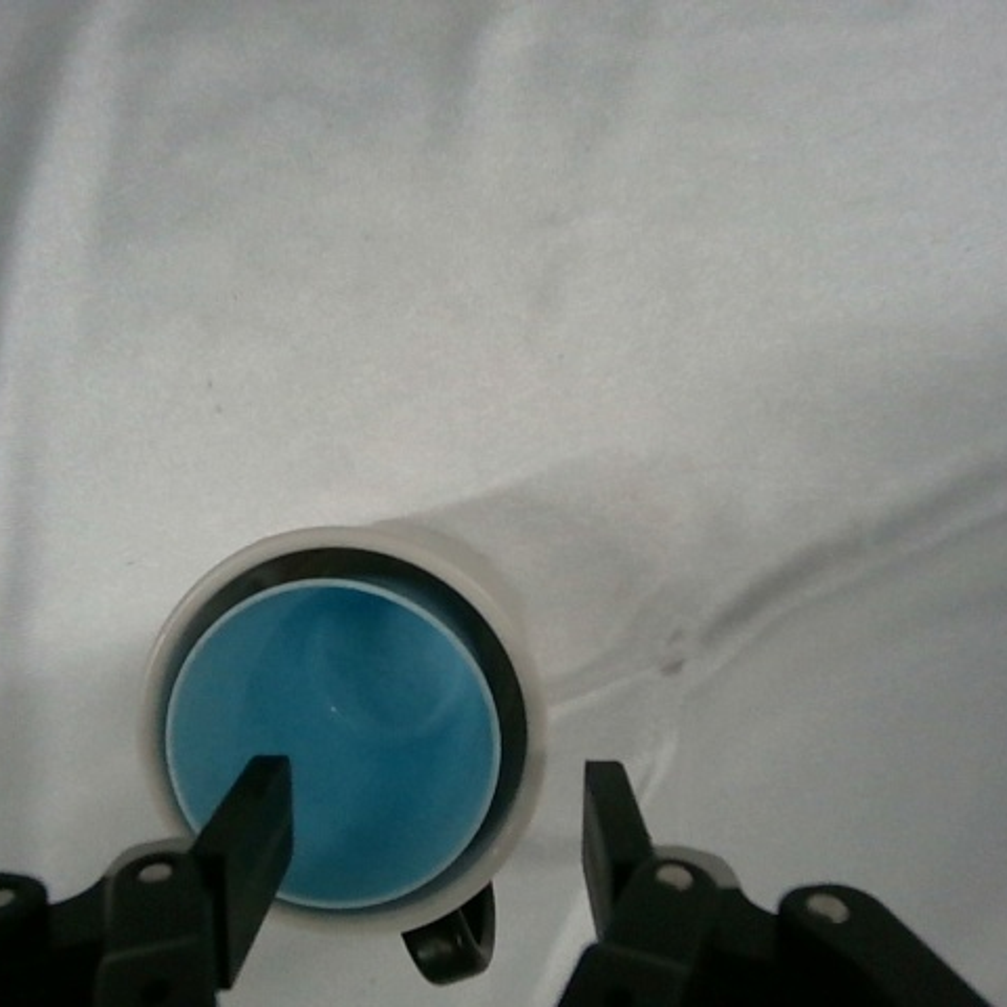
<question>If you stood behind the camera looking the way it points, which hand would be on the side of the blue cup: left or right?</question>
<answer>Left</answer>
<question>In normalised coordinates running from -1 at the right edge to +1 at the left edge, is the cloth at pixel column 735, row 313's horizontal coordinate negative or positive?</question>
<answer>Negative</answer>
